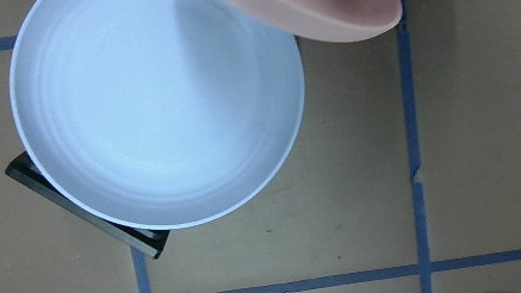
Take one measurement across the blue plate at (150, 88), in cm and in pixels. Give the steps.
Actual size ≈ 20.2 cm
Edges: (24, 21), (274, 175)
Size in pixels = sqrt((274 - 24)^2 + (175 - 21)^2) = 294 px
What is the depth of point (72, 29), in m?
0.41
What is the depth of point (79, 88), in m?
0.42
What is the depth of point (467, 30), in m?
0.46
